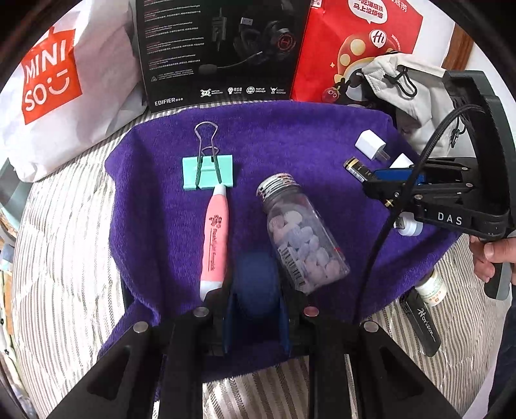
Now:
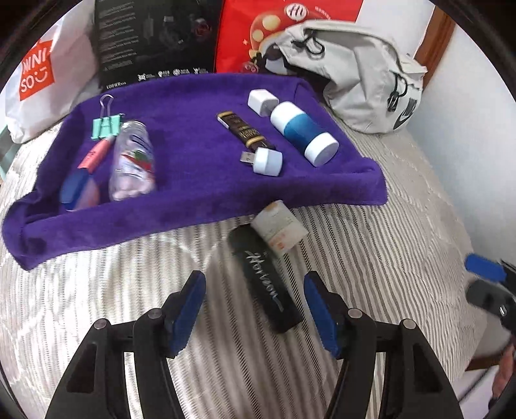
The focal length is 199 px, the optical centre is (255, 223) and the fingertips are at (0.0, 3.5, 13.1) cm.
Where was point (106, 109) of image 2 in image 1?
[208, 144]
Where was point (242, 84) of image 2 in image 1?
[341, 119]
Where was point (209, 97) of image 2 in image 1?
[313, 133]
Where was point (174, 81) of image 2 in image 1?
[276, 109]
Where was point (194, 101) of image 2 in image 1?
[299, 137]
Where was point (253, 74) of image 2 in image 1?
[350, 107]
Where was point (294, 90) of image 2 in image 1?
[386, 128]
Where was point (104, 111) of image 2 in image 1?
[204, 147]
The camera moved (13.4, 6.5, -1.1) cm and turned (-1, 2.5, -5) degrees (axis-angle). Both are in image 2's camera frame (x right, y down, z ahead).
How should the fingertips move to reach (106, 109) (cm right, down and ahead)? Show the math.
Same point in image 1: (208, 144)
Lens distortion: too large to triangulate
Estimated depth ≈ 15.7 cm
Right of the camera ≈ -17.7 cm
Down from the camera ≈ -13.7 cm
From the fingertips = (right, down, depth) - fingertips = (-17.7, -13.7, 15.7) - (0.0, 3.5, 13.1) = (-17.7, -17.2, 2.6) cm
Between the fingers? no
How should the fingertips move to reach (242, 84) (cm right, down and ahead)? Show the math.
Same point in image 1: (341, 119)
Lens distortion: too large to triangulate
Estimated depth ≈ 22.9 cm
Right of the camera ≈ -1.7 cm
Down from the camera ≈ -19.5 cm
From the fingertips = (right, down, depth) - fingertips = (-1.7, -19.5, 22.9) - (0.0, 3.5, 13.1) = (-1.7, -23.0, 9.8) cm
Between the fingers? no
